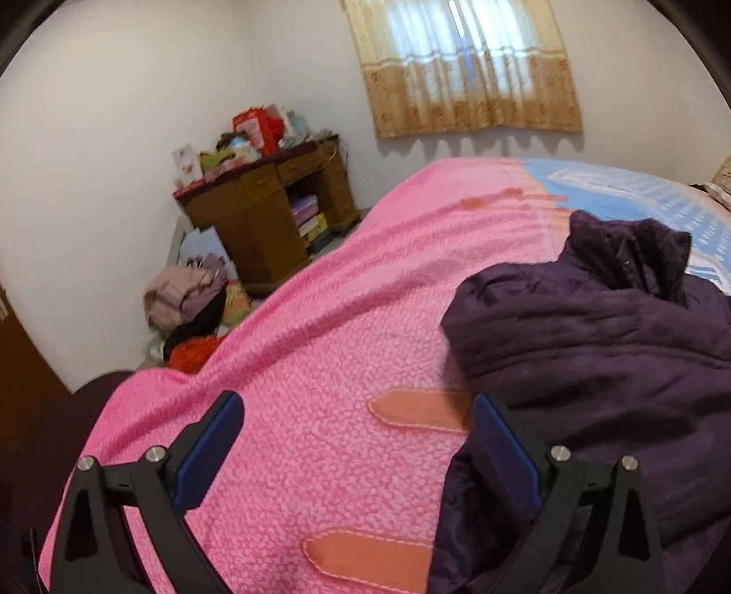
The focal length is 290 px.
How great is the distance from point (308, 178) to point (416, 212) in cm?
146.6

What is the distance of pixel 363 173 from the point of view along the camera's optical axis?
1991 millimetres

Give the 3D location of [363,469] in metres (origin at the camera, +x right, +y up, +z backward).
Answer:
(0.000, -0.113, -0.165)

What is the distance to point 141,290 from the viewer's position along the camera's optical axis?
1.119m

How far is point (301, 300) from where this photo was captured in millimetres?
344

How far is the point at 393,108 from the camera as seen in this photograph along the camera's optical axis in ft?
5.191

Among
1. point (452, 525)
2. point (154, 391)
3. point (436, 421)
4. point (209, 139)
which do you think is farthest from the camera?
point (209, 139)

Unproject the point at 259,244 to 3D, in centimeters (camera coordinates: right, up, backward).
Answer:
(-50.6, 25.6, -129.7)

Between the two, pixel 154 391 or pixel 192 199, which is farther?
pixel 192 199

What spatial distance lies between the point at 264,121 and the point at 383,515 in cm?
199.7

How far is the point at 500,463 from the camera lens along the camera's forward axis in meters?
0.078

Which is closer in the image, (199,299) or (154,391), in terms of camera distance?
(154,391)

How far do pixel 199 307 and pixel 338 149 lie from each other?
141.7cm

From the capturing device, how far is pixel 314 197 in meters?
1.735

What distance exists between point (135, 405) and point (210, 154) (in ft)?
4.925

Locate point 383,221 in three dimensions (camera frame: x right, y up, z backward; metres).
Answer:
(0.034, 0.140, -0.517)

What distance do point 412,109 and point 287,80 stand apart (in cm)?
99.4

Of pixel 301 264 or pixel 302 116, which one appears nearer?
pixel 301 264

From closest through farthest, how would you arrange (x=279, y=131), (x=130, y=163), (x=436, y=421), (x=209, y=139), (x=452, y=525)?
(x=452, y=525)
(x=436, y=421)
(x=130, y=163)
(x=209, y=139)
(x=279, y=131)

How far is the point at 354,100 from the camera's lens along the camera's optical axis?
1658 mm

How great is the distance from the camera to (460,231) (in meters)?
0.404

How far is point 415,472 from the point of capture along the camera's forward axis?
15.6 cm
